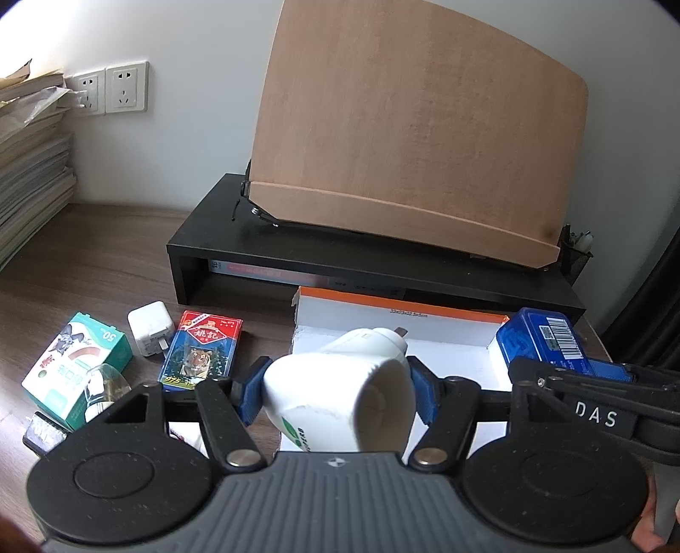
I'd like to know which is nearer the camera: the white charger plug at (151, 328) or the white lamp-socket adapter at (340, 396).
It's the white lamp-socket adapter.
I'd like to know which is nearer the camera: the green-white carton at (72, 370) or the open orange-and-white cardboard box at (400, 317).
It's the green-white carton.
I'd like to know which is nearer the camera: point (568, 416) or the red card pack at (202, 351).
It's point (568, 416).
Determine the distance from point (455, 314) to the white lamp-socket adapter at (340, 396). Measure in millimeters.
Somewhere around 251 millimeters.
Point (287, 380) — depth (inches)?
Point (287, 380) sits about 4.2 inches away.
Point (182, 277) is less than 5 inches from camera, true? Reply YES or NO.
NO.
